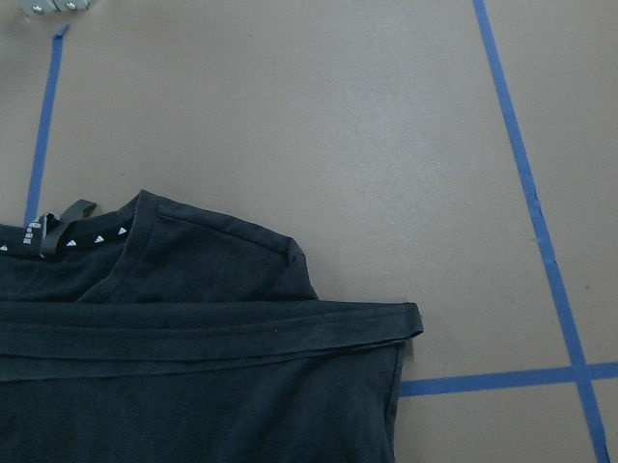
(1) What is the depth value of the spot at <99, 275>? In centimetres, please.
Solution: 34.0 cm
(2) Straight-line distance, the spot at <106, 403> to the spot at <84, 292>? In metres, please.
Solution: 0.083 m
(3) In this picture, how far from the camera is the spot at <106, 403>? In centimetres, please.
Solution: 30.2 cm
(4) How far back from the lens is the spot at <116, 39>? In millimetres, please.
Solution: 423 mm
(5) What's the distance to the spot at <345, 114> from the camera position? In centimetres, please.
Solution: 38.1 cm
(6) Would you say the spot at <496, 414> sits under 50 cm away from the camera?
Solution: Yes
